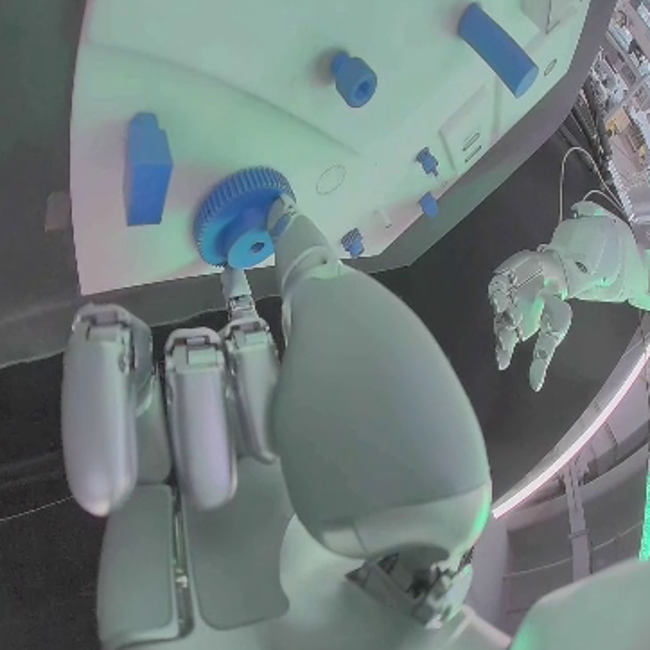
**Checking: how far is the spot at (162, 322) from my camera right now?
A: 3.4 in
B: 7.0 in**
B

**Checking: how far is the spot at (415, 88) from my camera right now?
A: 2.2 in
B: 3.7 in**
B

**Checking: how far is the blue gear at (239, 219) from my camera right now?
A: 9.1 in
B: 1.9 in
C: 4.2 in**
C

